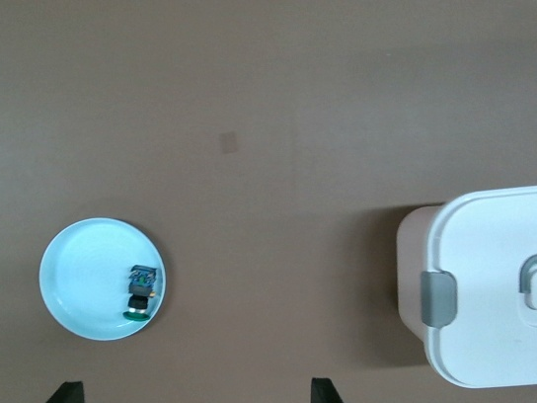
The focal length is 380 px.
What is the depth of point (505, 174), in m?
0.576
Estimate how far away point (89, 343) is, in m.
0.599
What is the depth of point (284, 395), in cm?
61.5
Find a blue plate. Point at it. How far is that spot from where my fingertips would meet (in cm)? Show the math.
Where the fingertips would meet: pixel (200, 386), depth ≈ 16.4 cm
Blue plate: pixel (88, 261), depth ≈ 57.9 cm
Ahead = object depth − fingertip depth = 57.9 − 16.4 = 41.5 cm
Right of the fingertips ≈ -19.6 cm
Down from the fingertips ≈ -3.2 cm
Distance = √(ahead² + right² + down²) = √(41.5² + (-19.6)² + (-3.2)²) = 46.0 cm
